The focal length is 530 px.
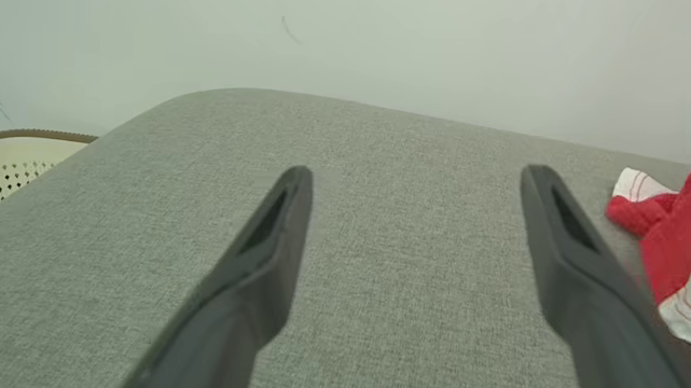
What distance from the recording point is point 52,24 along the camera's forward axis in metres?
0.711

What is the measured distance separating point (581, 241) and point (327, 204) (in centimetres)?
25.5

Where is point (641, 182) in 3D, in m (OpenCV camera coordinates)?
(0.209, -0.007, 0.352)

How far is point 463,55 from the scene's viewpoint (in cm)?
59.4

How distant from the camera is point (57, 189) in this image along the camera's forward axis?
366 millimetres

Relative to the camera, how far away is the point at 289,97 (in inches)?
19.85

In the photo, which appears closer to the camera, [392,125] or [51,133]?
[392,125]

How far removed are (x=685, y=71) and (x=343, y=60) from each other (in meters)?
0.398

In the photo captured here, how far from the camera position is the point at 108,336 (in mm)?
255

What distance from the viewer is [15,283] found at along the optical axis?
285mm

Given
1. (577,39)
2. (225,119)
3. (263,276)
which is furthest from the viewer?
(577,39)

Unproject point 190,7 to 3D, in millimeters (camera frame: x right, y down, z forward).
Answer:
(-193, -232, 651)

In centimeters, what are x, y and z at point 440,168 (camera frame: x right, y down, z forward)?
(6.8, -1.9, 37.8)

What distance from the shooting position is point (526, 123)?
2.013ft

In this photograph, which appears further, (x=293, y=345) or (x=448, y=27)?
(x=448, y=27)

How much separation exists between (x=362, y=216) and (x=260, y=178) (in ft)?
0.262

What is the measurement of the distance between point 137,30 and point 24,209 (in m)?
0.409

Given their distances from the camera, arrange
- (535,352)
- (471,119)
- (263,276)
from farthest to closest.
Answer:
(471,119), (535,352), (263,276)

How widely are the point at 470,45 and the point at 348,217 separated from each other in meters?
0.352

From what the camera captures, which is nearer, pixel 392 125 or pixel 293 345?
pixel 293 345

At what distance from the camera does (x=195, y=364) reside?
73 millimetres

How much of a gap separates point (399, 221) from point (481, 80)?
0.344 meters

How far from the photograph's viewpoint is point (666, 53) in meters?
0.536
